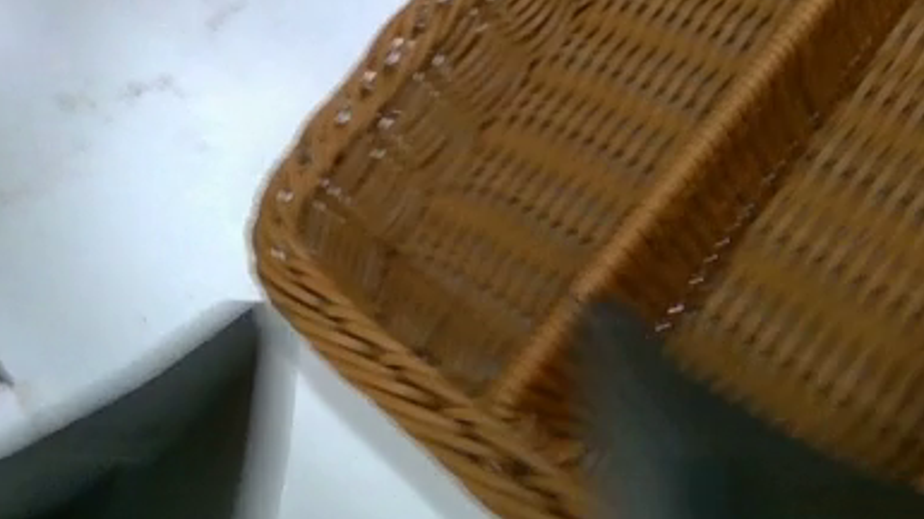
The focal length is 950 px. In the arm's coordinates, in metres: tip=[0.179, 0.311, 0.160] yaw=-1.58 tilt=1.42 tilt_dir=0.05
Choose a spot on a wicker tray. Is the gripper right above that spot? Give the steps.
Wicker tray: at (814, 61)
Going straight down, the gripper lands at: (618, 506)
Error right in the picture ≈ 0.073 m
Error up in the picture ≈ 0.101 m
Picture right, in the arm's axes = (cos(yaw), sin(yaw)) = (cos(-1.58), sin(-1.58)) = (-0.009, -1.000)
Picture up, in the arm's axes = (-sin(yaw), cos(yaw)) = (1.000, -0.009)
Move = error right · picture right + error up · picture up = 0.073 · (-0.009, -1.000) + 0.101 · (1.000, -0.009) = (0.100, -0.074) m
Goal = tip + move = (0.179, 0.311) + (0.100, -0.074) = (0.279, 0.237) m
Distance to move = √(0.100² + (-0.074)²) = 0.124 m
Lined up (within 0.02 m)? 0.124 ≥ 0.02, so no
